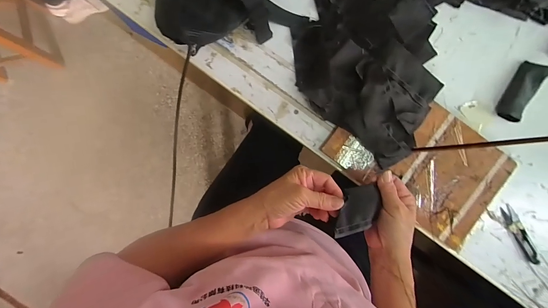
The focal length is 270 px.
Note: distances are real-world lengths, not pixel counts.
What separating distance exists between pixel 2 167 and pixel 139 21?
1269mm

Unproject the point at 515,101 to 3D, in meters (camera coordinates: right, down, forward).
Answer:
(0.393, -0.087, 0.462)

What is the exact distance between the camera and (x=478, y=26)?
0.454 m

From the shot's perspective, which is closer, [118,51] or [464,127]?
[464,127]

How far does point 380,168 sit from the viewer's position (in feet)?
1.484

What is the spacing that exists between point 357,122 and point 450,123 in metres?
0.159

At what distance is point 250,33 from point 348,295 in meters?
0.407

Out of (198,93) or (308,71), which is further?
(198,93)

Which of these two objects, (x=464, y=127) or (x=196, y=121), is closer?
(x=464, y=127)

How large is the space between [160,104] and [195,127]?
18.6 centimetres

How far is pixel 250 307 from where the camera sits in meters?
0.246

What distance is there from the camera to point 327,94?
445 mm

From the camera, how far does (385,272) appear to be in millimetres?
380

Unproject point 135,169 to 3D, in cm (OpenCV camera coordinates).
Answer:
(-58.9, 6.3, 113.9)

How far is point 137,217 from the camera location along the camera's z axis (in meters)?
1.148

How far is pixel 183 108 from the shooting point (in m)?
1.161

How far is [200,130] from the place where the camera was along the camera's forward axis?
118.4cm

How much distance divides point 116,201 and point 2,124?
0.671 metres

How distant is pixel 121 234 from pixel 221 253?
3.136 ft

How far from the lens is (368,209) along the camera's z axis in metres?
0.373

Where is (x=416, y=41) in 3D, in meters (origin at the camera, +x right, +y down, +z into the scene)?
(0.236, -0.188, 0.458)
